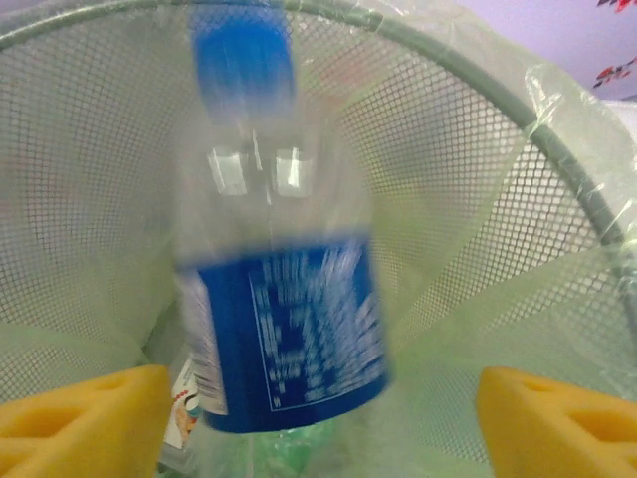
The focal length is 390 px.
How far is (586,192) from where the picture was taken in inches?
5.44

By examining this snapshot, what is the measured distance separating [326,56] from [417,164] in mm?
69

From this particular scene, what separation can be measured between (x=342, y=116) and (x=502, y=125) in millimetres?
81

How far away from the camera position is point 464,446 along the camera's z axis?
191 mm

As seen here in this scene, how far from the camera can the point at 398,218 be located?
0.762ft

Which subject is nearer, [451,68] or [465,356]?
[451,68]

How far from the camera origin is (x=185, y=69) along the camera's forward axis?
18.3 cm

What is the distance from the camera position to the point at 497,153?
0.164 metres

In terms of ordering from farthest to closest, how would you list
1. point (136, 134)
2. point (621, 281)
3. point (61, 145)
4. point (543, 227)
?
point (136, 134), point (61, 145), point (543, 227), point (621, 281)

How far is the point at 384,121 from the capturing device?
0.650 feet

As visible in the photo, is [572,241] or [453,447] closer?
[572,241]

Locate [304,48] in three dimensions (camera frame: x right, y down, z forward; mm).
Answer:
(-7, -89, 182)

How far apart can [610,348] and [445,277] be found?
98 mm

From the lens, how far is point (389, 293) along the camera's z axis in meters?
0.276

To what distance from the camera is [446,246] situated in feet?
0.684

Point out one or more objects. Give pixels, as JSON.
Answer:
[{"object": "mesh-walled bin", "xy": [468, 199]}, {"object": "blue-capped bottle", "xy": [284, 319]}]

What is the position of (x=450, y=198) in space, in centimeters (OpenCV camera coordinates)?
(6.5, -2.0, 19.2)

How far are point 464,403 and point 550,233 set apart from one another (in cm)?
10.0
